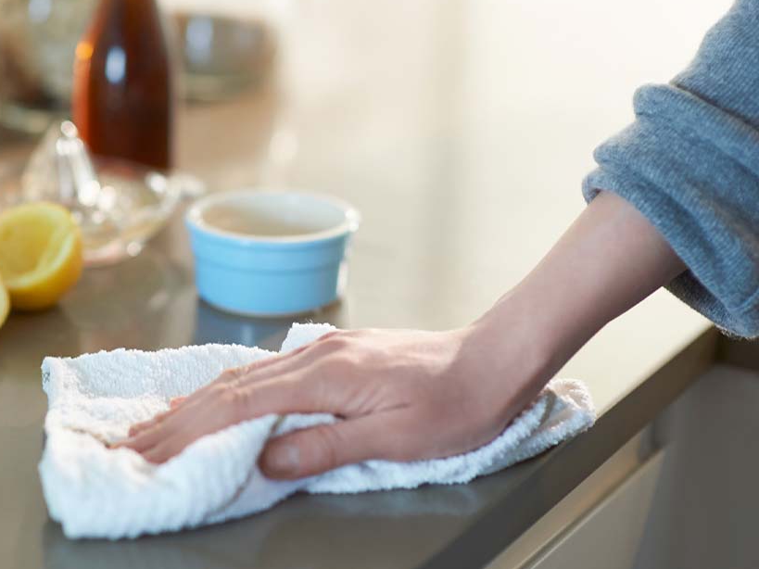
<question>Which has the larger depth value, point [503, 124] or the blue ceramic bowl seen at [269, 250]? Answer in a sentence.</question>
<answer>It would be point [503, 124].</answer>
<question>Please give distance of the folded cloth seen at [225, 453] from the blue ceramic bowl seen at [269, 250]. In centimeters, please. Tell me briefly.</question>
<answer>23 cm or so.</answer>
<question>Does point [123, 208] fall at a range of less than 51 cm from the camera? (Y/N)</question>
<answer>N.</answer>
<question>Is point [434, 207] nearer to the camera than point [638, 262], or the other way round? Answer in a sentence.</question>
<answer>It looks like point [638, 262] is nearer.</answer>
<question>Say the depth of the folded cloth seen at [225, 453]. In centimeters, please. Answer in a sentence.</question>
<answer>The folded cloth seen at [225, 453] sits about 92 cm away.</answer>
<question>Give the 3D distance separating point [434, 207] and point [638, 262]. In centimeters, please. Tell me briefly.</question>
<answer>Looks like 36 cm.</answer>
